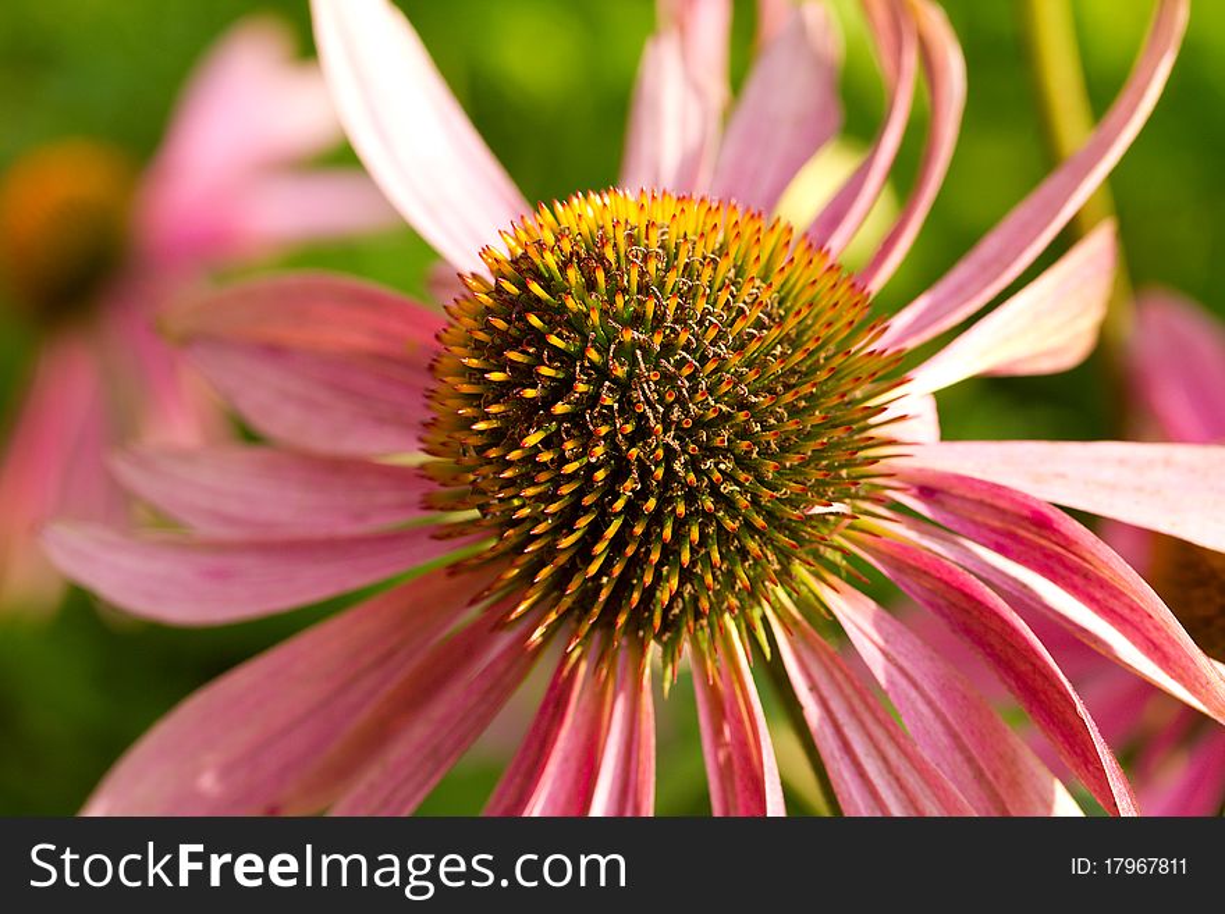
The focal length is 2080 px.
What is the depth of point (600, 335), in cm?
14.0
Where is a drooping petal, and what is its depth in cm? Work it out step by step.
Pixel: (230, 568)
Edges: (63, 571), (455, 548)
Size in the image = √((455 − 63)² + (571 − 548)²) = 393 px
Actual size ≈ 2.9 cm
Depth = focal length × actual size / size in the image = 2080 × 2.9 / 393 = 15.3 cm
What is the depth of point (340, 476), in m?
0.156
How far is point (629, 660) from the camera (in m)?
0.145
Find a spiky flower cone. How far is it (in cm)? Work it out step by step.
Pixel: (657, 412)
Edges: (486, 554), (845, 274)
Size in the image = √((845 − 486)² + (554 − 274)²) = 455 px
Actual size ≈ 3.1 cm
Depth = focal length × actual size / size in the image = 2080 × 3.1 / 455 = 14.2 cm
